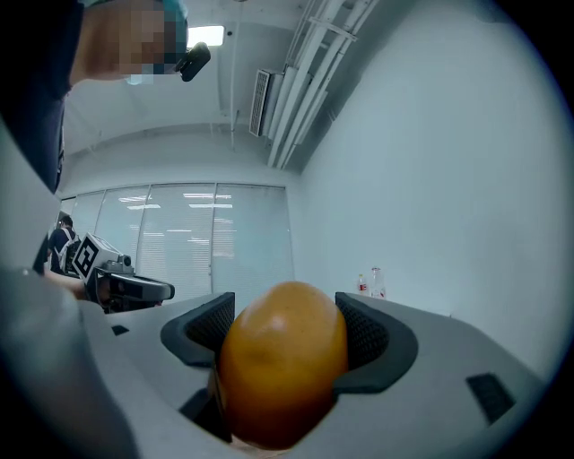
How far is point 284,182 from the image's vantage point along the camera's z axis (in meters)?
2.294

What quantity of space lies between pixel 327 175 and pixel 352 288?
1.287m

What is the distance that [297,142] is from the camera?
1811 mm

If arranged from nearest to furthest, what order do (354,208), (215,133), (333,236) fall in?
(354,208)
(333,236)
(215,133)

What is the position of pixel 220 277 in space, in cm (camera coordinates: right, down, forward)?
(-86.1, 64.9, 159.6)

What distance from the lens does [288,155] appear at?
2.045 m

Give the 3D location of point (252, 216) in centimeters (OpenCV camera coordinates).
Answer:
(-50.6, -16.1, 196.2)

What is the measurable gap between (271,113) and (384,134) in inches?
54.94

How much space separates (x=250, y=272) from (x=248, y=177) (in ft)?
4.863

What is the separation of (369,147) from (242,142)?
227.1 centimetres

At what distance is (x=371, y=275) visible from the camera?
0.926 m

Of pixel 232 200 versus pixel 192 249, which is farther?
pixel 232 200

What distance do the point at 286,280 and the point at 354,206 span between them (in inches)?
51.46

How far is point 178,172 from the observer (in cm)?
181.0

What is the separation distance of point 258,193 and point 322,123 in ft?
4.667

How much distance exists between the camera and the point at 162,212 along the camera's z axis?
1.581 m

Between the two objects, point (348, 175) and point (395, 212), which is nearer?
point (395, 212)

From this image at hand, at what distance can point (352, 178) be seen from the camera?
1.166m

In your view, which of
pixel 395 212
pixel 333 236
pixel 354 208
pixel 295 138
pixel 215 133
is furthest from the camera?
pixel 215 133

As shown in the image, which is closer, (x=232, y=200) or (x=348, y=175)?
(x=348, y=175)

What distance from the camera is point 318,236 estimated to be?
1757mm

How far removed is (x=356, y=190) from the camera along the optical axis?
3.699 ft

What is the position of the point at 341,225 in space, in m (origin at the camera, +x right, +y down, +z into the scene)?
(0.558, -0.020, 1.332)
